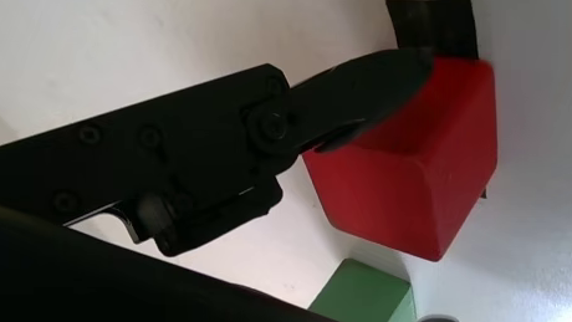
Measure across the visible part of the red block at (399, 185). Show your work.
Physical size ~ 6.5 cm
Opposite edges: (340, 229), (495, 117)
Size in the image = sqrt((495 - 340)**2 + (229 - 117)**2) = 191 px
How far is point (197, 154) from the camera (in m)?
0.088
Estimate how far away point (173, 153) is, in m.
0.085
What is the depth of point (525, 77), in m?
0.152
